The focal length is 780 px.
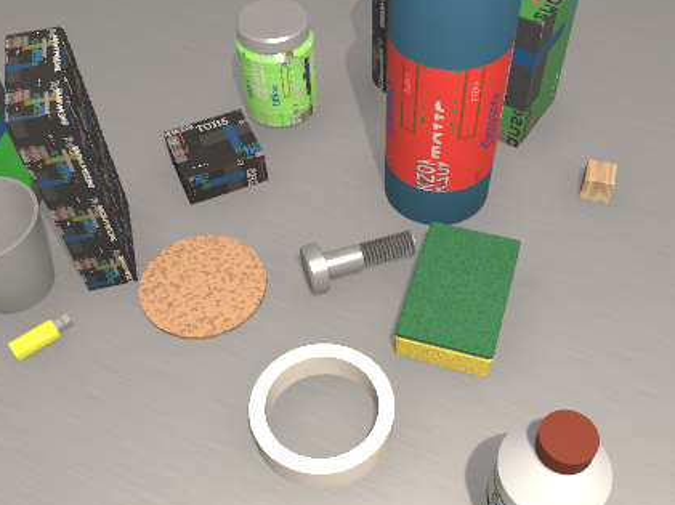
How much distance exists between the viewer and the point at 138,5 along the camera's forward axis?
2.775 feet

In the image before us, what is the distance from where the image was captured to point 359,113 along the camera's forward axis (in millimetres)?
728

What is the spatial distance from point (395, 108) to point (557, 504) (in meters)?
0.304

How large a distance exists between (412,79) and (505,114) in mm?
165

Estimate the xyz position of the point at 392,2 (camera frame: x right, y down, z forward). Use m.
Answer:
(0.036, -0.162, 0.516)

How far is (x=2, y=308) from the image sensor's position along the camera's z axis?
58.9 cm

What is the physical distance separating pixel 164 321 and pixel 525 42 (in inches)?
13.79

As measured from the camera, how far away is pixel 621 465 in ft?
1.651

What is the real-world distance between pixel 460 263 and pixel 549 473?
213 millimetres

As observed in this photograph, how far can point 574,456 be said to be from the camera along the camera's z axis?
0.377m

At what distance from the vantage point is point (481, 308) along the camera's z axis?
1.800ft

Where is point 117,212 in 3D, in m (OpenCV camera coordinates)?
(-0.164, -0.030, 0.588)

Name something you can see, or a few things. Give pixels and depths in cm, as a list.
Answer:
- coaster (202, 287): 60.2 cm
- box (68, 154): 50.4 cm
- jar (276, 61): 65.7 cm
- sponge (457, 298): 55.5 cm

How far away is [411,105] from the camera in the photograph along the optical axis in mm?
554

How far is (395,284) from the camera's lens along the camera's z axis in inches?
23.73
